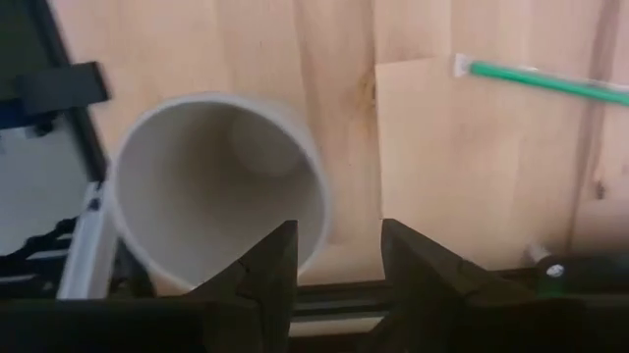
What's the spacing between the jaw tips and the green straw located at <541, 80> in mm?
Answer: Approx. 178 mm.
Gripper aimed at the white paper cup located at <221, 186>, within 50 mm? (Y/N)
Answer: N.
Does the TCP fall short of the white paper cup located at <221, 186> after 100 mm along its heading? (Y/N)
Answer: N.
